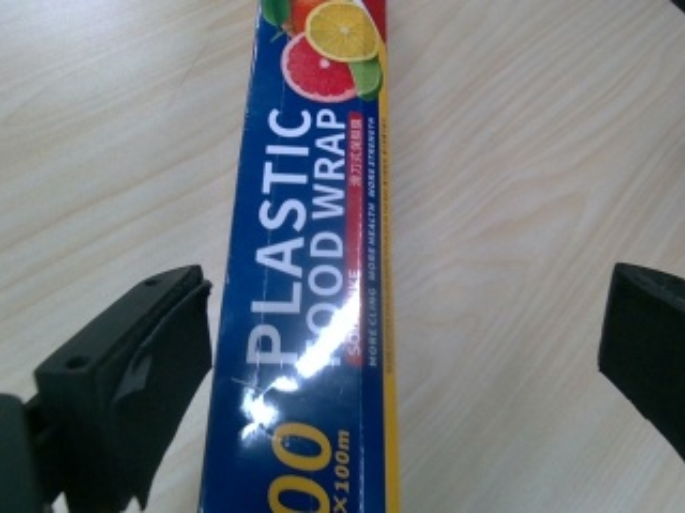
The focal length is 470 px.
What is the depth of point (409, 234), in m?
0.210
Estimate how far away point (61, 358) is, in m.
0.063
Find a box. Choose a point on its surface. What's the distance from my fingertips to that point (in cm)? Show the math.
Where the fingertips would meet: pixel (397, 287), depth ≈ 11.4 cm
Box: pixel (302, 437), depth ≈ 11.7 cm
Ahead = object depth - fingertip depth = 11.7 - 11.4 = 0.3 cm
Right of the fingertips ≈ -2.3 cm
Down from the fingertips ≈ 3.8 cm
Distance = √(ahead² + right² + down²) = √(0.3² + (-2.3)² + 3.8²) = 4.5 cm
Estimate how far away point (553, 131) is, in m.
0.252
